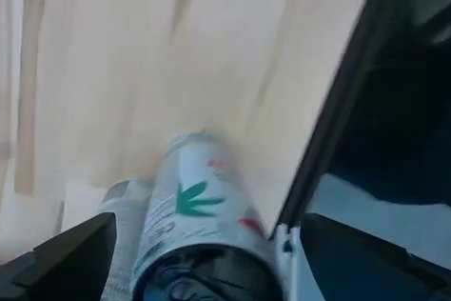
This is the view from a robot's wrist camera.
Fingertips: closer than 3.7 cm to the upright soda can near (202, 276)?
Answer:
yep
